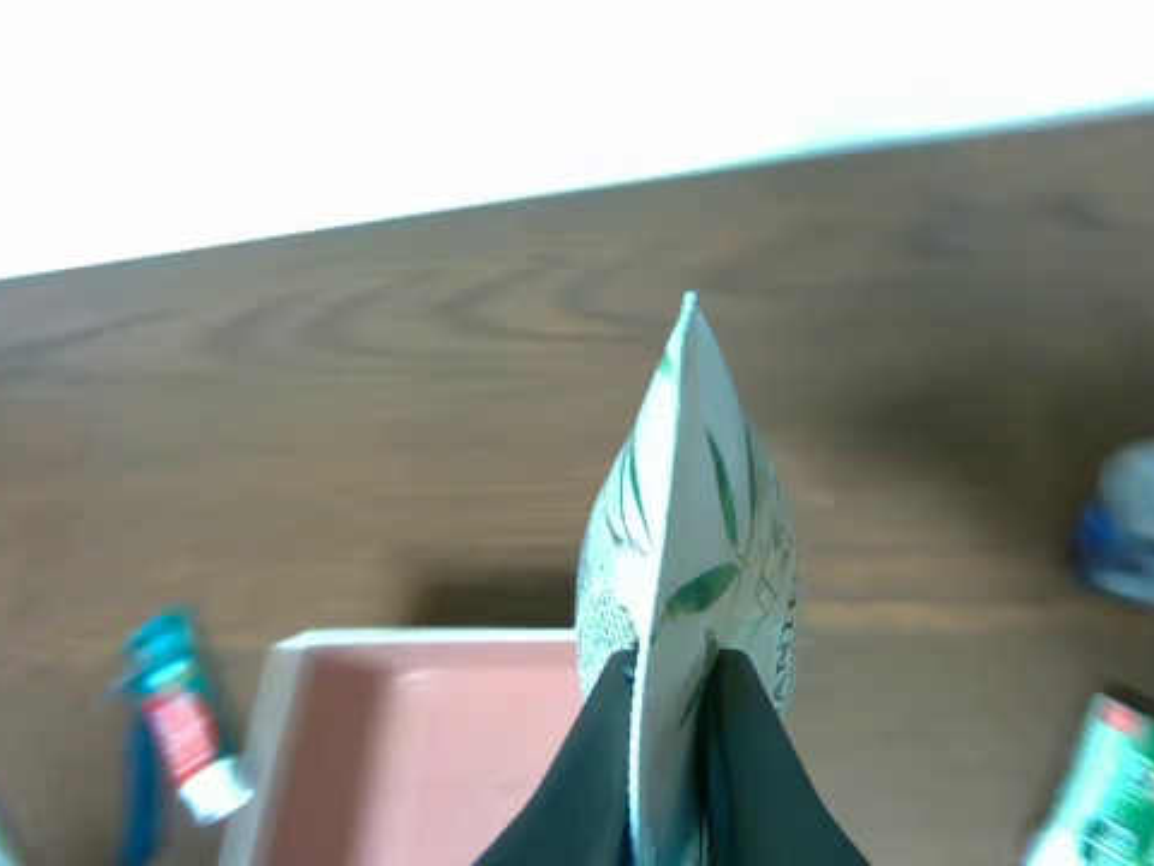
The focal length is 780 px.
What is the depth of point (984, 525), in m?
0.424
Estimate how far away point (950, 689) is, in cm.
39.3
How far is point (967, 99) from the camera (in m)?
0.526
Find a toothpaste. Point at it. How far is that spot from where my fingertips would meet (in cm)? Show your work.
Where the fingertips would meet: at (671, 716), depth ~ 9.5 cm
Toothpaste: at (169, 681), depth ~ 47.0 cm
Ahead = object depth - fingertip depth = 47.0 - 9.5 = 37.5 cm
Right of the fingertips ~ -30.6 cm
Down from the fingertips ~ 11.9 cm
Total distance = sqrt(ahead**2 + right**2 + down**2) = sqrt(37.5**2 + (-30.6)**2 + 11.9**2) = 49.8 cm
